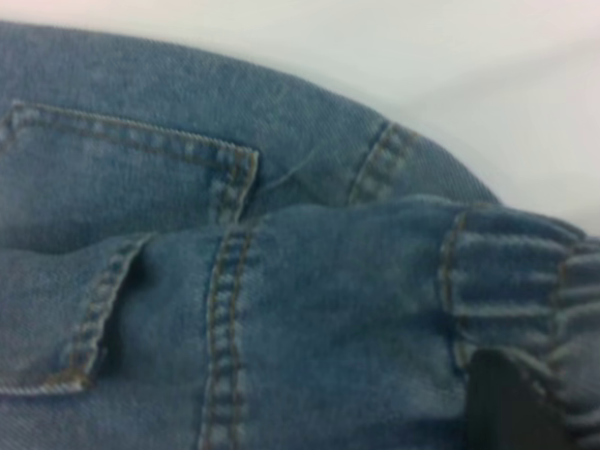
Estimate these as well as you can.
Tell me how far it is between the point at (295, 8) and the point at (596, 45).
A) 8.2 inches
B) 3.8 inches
B)

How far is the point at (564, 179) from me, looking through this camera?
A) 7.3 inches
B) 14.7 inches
A)

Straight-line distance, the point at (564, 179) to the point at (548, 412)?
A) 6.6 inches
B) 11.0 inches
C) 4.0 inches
C)

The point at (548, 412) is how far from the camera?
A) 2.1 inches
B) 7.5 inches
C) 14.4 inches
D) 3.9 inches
D)

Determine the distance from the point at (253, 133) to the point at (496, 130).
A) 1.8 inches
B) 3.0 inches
B)

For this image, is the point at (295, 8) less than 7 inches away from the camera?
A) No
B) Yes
A)

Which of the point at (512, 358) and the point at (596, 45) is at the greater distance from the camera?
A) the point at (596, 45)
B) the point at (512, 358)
A)

